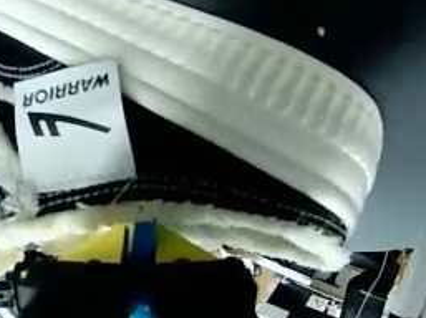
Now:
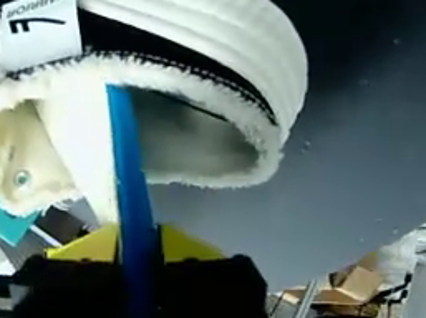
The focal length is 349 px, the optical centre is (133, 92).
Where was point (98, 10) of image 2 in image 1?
[148, 103]
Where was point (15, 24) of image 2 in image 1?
[37, 120]
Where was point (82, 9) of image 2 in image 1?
[127, 99]
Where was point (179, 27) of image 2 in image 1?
[249, 138]
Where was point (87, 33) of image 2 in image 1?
[132, 138]
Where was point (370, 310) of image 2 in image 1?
hidden
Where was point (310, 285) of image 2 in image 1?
hidden
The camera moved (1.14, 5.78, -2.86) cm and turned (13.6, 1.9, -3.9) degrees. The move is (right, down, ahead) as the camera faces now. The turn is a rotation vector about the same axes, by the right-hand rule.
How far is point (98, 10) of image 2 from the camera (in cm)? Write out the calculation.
Match in image 1: (148, 103)
Lens distortion: small
Corrected for the turn = (148, 103) rotated by (-13.6, -1.9, 3.9) degrees = (133, 189)
Shift in y = 189 − 10 = 179 px
Pixels from centre = 189 − 92 = 97 px
Depth = (focal length × move down − pixels from centre × move ahead) ÷ shift = (349 × 5.78 − 97 × (-2.86)) ÷ 179 = (2017.22 − (-277.42)) ÷ 179 = 2294.64 ÷ 179 = 12.8 cm
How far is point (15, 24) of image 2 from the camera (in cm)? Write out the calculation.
Match in image 1: (37, 120)
Lens distortion: too large to triangulate
Depth by eye ≈ 13.0 cm
